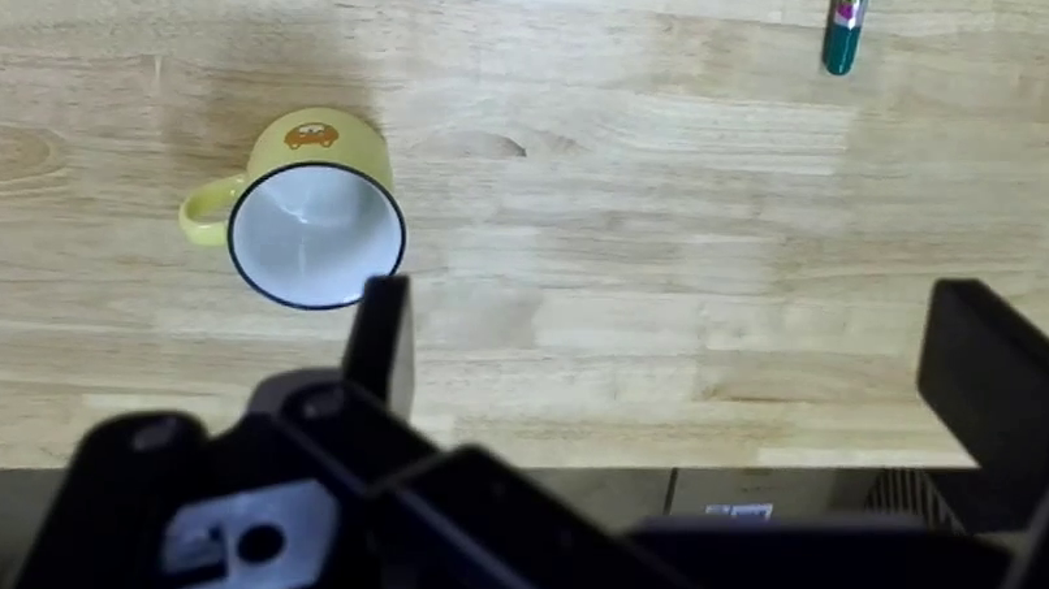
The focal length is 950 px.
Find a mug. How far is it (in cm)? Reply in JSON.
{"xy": [307, 222], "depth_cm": 57.7}
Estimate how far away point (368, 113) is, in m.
0.584
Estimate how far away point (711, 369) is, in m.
0.728
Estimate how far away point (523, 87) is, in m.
0.590
